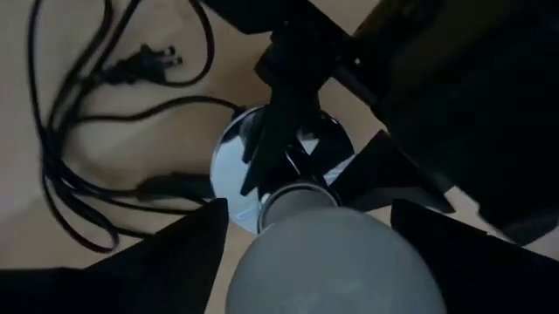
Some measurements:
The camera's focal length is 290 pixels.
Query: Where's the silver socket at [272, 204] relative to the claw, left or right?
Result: Left
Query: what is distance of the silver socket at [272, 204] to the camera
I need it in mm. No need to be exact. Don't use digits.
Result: One hundred twenty-six millimetres
